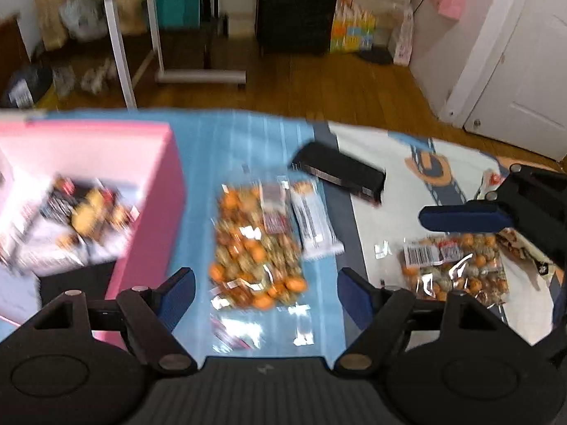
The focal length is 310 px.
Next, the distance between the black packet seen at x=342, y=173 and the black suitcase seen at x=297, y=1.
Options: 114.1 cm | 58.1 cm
114.1 cm
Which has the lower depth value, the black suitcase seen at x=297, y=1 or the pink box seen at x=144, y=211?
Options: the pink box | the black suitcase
the pink box
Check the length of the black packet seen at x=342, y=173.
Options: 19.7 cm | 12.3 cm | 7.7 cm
12.3 cm
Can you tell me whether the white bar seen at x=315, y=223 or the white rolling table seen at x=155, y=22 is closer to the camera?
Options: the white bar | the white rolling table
the white bar
